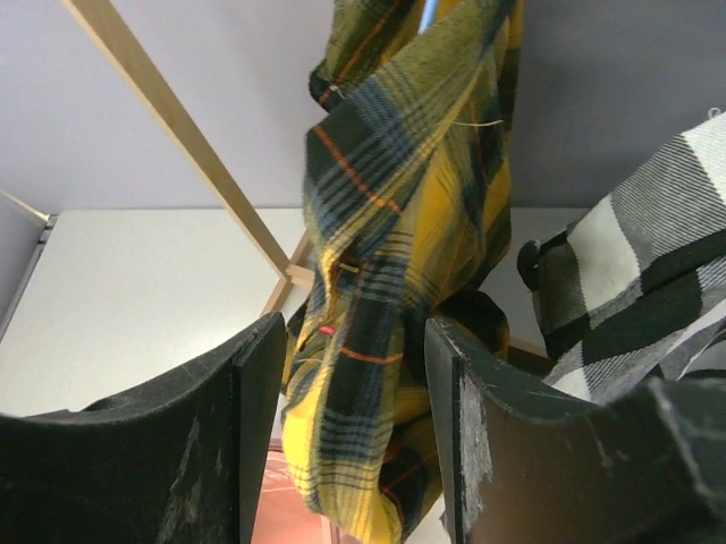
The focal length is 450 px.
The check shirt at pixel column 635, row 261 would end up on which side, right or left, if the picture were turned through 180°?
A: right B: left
B
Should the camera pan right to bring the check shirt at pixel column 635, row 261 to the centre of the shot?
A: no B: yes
B
